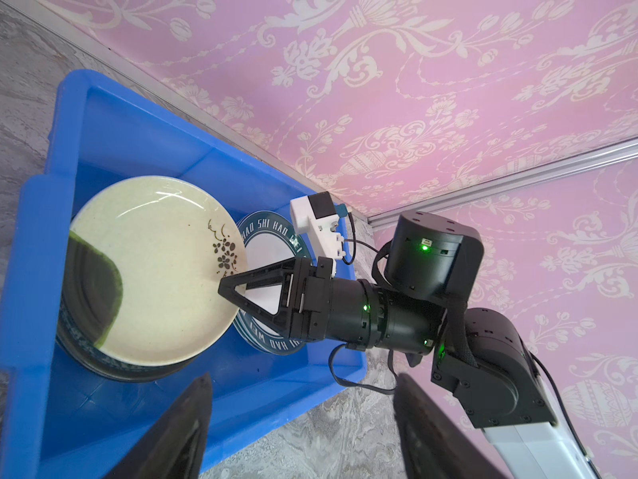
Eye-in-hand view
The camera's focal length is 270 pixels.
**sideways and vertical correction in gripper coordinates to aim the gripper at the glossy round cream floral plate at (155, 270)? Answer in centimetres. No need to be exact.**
The gripper should go 13 centimeters to the left and 5 centimeters down.

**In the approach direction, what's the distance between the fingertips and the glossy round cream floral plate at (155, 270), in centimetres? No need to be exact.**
About 14 centimeters.

